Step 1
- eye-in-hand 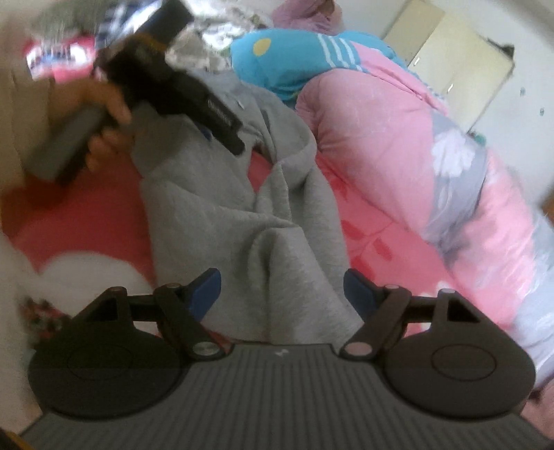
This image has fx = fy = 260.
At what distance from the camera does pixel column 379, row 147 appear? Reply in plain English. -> Roughly 43 cm from the viewpoint.
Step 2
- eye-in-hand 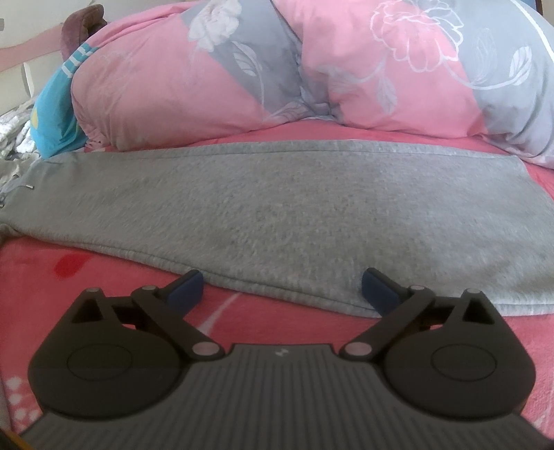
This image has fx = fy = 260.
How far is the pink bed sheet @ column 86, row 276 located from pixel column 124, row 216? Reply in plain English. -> Just about 7 cm.
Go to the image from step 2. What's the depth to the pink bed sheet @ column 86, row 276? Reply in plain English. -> That's 14 cm.
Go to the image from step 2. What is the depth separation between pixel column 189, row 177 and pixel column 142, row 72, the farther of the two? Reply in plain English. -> Around 4 cm deeper.
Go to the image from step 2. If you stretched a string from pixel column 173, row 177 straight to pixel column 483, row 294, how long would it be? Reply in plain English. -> approx 26 cm
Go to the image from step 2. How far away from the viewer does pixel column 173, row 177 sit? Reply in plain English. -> I'd say 24 cm.
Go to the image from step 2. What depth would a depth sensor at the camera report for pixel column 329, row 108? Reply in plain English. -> Roughly 32 cm.
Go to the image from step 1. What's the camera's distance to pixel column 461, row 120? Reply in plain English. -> I'd say 154 cm.
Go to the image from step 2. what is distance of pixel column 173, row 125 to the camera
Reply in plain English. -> Somewhere near 31 cm.
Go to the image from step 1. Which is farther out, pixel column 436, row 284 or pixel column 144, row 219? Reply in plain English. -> It would be pixel column 436, row 284.
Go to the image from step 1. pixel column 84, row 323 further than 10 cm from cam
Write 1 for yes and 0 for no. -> 0
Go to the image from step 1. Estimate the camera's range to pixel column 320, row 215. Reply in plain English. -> Pixel column 320, row 215 sits about 32 cm away.
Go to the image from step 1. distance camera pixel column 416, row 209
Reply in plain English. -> I'd say 43 cm.
